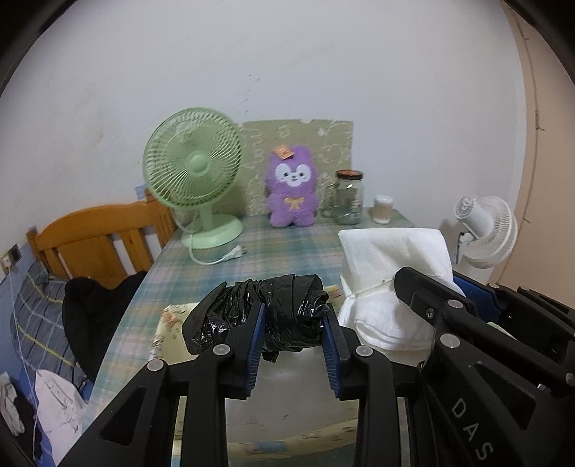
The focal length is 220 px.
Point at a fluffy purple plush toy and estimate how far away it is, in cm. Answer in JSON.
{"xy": [293, 191], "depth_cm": 54.3}
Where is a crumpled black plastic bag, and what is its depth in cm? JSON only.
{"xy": [293, 314], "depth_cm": 10.8}
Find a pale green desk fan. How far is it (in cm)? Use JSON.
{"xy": [196, 175], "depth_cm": 38.4}
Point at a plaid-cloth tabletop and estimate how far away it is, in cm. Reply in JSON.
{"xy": [287, 248], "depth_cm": 49.5}
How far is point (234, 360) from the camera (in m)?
0.07
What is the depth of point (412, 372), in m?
0.06
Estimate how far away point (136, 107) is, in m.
0.43
